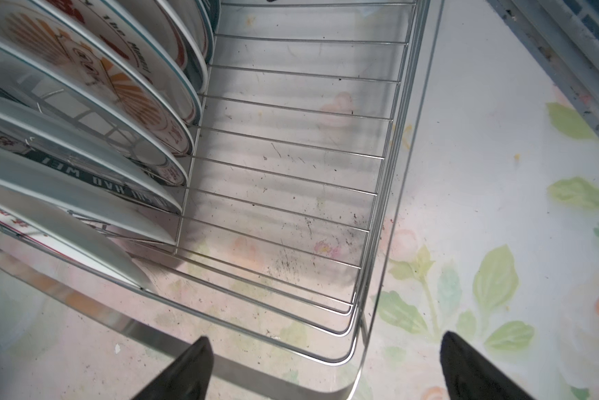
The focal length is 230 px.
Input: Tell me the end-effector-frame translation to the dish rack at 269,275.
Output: 0.054 m left, 0.073 m down, 0.126 m forward
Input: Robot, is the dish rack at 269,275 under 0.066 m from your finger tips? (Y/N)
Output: N
